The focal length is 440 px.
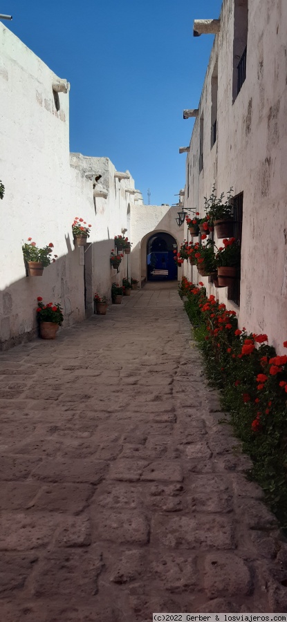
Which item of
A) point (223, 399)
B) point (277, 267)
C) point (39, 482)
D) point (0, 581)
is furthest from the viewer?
point (223, 399)

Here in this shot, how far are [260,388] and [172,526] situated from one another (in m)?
1.10

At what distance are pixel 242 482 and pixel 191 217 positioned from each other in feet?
38.9

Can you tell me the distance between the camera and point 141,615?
1.87 metres

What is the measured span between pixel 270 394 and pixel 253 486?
0.61 meters

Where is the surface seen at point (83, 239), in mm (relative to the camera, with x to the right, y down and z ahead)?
(-1400, -1665, 10344)

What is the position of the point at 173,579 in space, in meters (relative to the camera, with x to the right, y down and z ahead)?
(0.14, 1.25, 2.06)

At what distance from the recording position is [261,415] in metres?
3.22

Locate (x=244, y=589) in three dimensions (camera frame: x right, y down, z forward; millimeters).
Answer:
(455, 1253, 2002)

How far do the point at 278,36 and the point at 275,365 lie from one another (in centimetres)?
257

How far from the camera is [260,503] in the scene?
2.70 metres

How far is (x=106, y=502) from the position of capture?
2717mm

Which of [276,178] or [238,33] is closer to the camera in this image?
[276,178]

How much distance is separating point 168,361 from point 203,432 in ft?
8.52

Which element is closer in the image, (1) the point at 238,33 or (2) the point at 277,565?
(2) the point at 277,565

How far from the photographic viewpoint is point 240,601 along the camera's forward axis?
1.95 meters

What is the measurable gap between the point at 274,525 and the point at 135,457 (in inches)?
45.7

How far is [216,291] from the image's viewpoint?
305 inches

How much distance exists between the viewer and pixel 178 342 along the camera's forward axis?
786cm

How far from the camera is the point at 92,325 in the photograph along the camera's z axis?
10383mm

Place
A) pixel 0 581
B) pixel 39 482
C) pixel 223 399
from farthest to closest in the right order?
1. pixel 223 399
2. pixel 39 482
3. pixel 0 581

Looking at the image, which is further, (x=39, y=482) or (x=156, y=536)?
(x=39, y=482)

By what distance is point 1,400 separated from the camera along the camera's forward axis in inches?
181
